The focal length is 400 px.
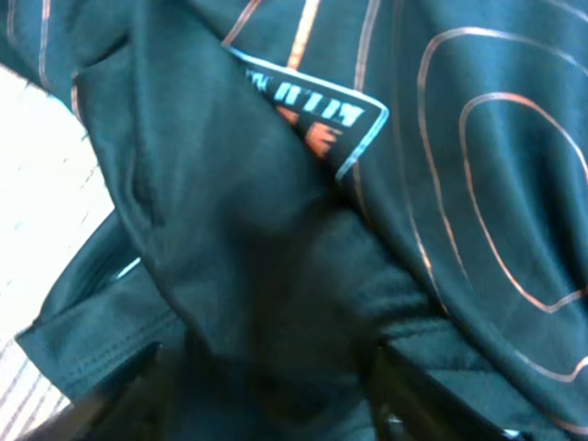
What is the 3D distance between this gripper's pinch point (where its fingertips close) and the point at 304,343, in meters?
0.011

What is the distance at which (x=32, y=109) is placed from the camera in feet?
0.378

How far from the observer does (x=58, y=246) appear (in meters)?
0.117

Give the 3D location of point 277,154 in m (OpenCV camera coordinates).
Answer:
(-0.004, -0.016, 0.095)

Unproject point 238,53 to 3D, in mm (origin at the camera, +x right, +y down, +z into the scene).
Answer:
(-14, -41, 97)

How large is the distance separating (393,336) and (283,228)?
0.038 meters

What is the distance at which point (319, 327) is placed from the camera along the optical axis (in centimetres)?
9.9

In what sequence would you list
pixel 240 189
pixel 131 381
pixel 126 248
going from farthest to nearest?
pixel 126 248 > pixel 240 189 > pixel 131 381

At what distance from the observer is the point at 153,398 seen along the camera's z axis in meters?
0.080

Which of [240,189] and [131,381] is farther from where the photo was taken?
[240,189]

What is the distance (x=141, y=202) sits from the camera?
0.099 metres

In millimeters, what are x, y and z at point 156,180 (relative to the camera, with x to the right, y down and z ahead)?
(-34, -10, 95)

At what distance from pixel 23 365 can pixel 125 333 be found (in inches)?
1.42

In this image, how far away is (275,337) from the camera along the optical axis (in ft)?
0.328

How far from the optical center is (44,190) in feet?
0.381

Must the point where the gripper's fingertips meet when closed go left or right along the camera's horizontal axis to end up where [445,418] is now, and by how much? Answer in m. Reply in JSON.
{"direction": "right", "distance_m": 0.029}

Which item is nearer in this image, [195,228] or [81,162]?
[195,228]

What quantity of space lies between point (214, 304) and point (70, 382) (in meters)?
0.056

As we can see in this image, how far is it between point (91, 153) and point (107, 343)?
0.188 feet

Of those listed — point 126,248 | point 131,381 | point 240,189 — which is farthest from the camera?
point 126,248

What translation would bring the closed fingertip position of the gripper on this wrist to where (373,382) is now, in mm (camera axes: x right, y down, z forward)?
(25, 3, -1)

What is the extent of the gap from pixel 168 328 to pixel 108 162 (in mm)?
49

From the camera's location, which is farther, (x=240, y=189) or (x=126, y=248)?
(x=126, y=248)

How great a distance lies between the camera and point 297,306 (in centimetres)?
9.9

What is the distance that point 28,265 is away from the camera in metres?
0.116

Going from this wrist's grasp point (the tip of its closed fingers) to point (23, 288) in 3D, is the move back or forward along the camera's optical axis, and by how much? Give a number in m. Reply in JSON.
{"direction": "forward", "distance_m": 0.021}
